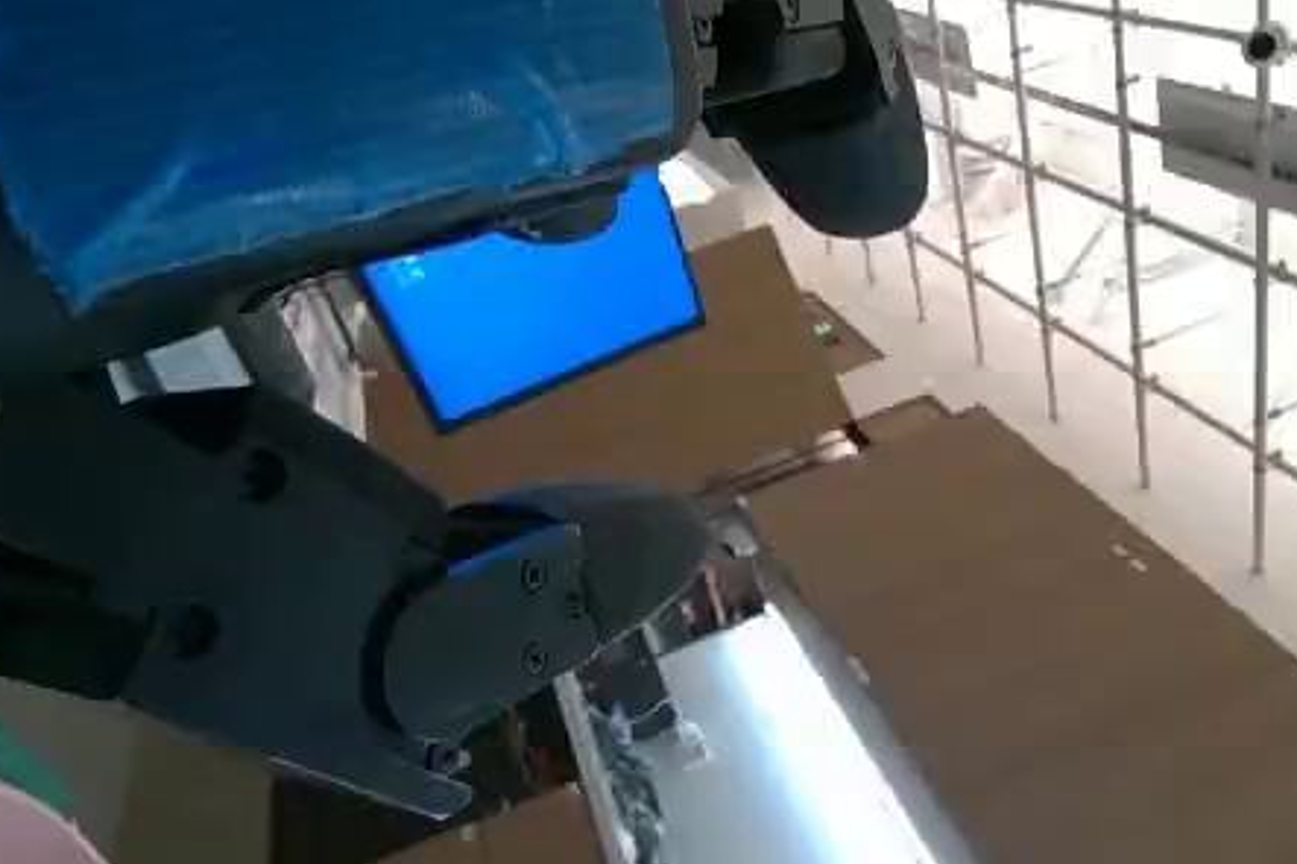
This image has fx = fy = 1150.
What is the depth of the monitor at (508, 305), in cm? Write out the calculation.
True span ~ 36.3 cm
Opposite edges: (400, 351), (678, 234)
Span in pixels = sqrt((678 - 400)**2 + (351 - 234)**2) = 302 px
Depth = focal length * true span / span in pixels = 1150 * 36.3 / 302 = 138.2 cm
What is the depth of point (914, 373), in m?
4.841
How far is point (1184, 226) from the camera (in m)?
3.653
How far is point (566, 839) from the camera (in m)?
2.738
